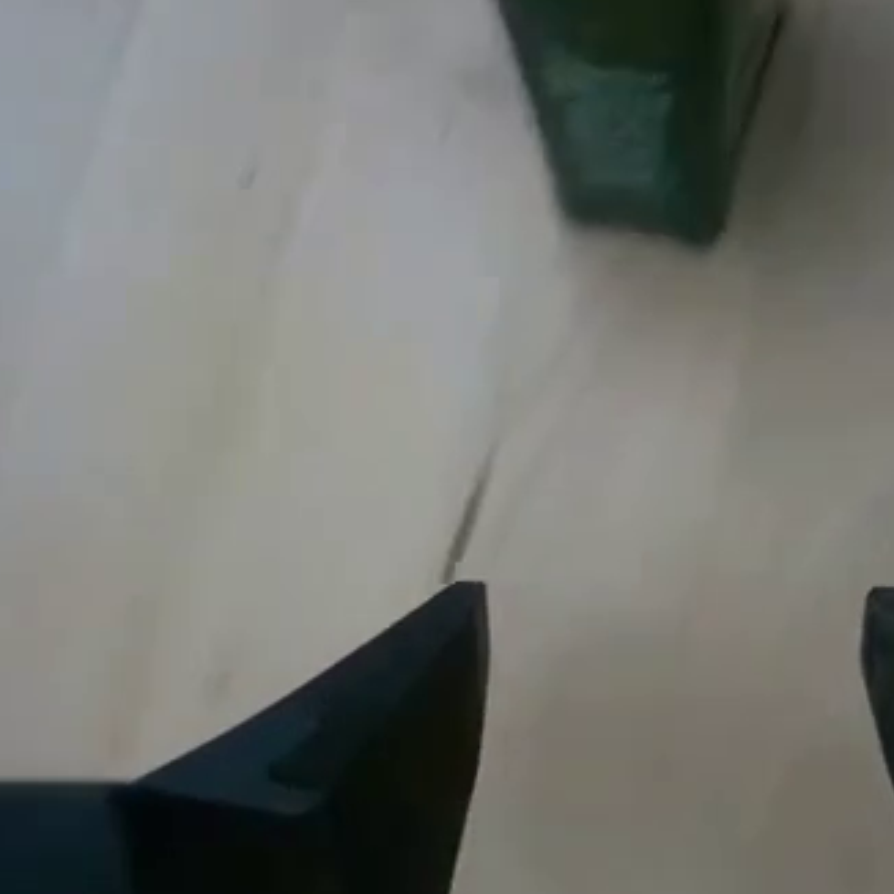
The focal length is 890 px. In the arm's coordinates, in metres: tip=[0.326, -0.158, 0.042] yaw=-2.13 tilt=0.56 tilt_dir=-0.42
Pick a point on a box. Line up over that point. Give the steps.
Box: at (632, 105)
Where the gripper would land: (656, 636)
Gap right in the image ≈ -0.002 m
Gap up in the image ≈ 0.072 m
Image right, in the arm's axes = (cos(yaw), sin(yaw)) = (cos(-2.13), sin(-2.13)) = (-0.531, -0.848)
Image up, in the arm's axes = (-sin(yaw), cos(yaw)) = (0.848, -0.531)
Move = gap right · image right + gap up · image up = -0.002 · (-0.531, -0.848) + 0.072 · (0.848, -0.531) = (0.062, -0.037) m
Goal = tip + move = (0.326, -0.158) + (0.062, -0.037) = (0.388, -0.195) m
Length of the move = √(0.062² + (-0.037)²) = 0.072 m
Lined up before the move (within 0.02 m)? 0.072 ≥ 0.02, so no
